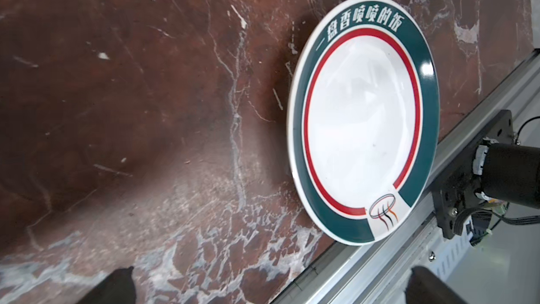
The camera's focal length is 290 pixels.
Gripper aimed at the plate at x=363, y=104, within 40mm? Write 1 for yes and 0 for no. 0
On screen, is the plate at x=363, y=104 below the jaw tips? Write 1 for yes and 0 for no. 0.
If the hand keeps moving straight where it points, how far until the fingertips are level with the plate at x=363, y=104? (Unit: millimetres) 160mm ahead.
